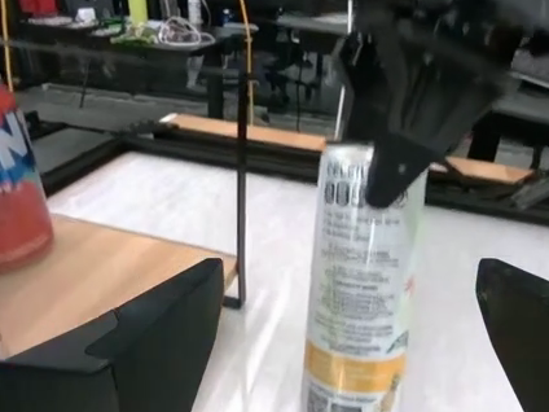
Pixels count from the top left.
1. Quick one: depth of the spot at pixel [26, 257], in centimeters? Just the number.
29.1
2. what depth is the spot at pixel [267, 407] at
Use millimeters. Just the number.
254
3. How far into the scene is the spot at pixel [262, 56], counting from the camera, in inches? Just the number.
119.9
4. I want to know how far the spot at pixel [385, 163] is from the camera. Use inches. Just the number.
7.1
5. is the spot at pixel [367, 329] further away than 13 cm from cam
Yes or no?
yes
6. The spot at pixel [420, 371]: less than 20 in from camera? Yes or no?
yes
